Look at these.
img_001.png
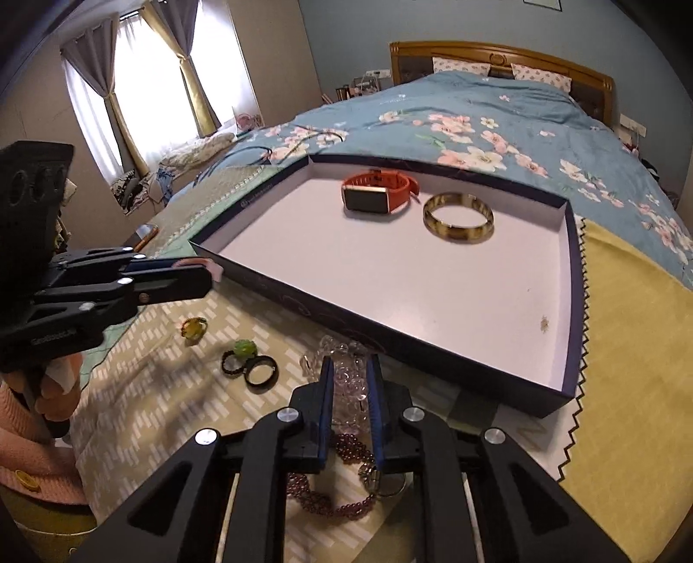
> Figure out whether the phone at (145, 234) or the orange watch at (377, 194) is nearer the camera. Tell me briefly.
The orange watch sits closer.
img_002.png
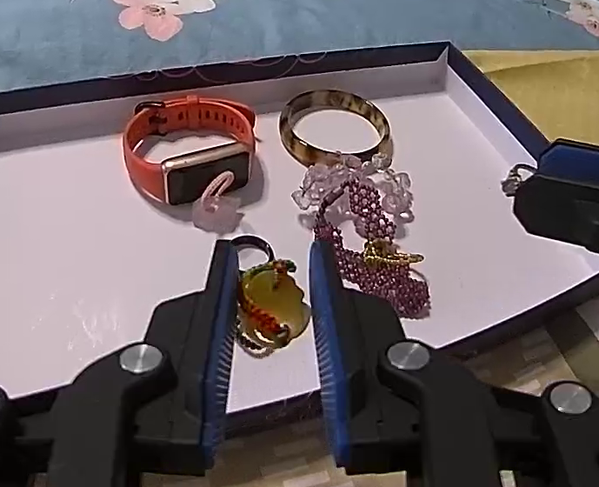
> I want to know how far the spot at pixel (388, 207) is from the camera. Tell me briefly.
Roughly 260 millimetres.
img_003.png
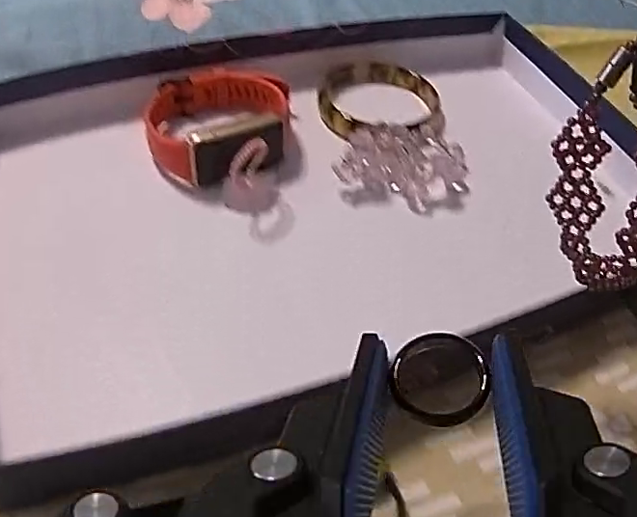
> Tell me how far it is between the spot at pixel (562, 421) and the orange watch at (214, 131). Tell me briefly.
I'd say 181 millimetres.
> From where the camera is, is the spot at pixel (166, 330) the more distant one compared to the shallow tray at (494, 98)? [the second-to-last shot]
No.
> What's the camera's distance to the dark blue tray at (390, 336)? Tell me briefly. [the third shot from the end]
That's 122 millimetres.
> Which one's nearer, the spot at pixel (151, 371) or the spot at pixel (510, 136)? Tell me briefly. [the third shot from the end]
The spot at pixel (151, 371) sits closer.
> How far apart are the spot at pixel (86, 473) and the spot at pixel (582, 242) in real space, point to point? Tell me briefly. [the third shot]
Straight line: 152 millimetres.
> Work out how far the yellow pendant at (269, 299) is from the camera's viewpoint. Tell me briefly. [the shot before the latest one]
124 millimetres.
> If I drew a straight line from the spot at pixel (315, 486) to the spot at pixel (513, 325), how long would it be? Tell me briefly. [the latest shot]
I'd say 116 millimetres.
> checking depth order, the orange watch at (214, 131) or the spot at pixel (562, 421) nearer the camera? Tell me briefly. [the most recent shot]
The spot at pixel (562, 421), I think.
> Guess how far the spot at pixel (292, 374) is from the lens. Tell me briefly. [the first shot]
Roughly 145 millimetres.
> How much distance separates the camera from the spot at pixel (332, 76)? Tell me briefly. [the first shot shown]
Its depth is about 2005 millimetres.
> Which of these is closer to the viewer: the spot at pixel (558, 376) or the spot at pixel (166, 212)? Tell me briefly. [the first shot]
That's the spot at pixel (558, 376).
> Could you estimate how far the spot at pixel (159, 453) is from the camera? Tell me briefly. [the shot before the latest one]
It's roughly 74 millimetres from the lens.
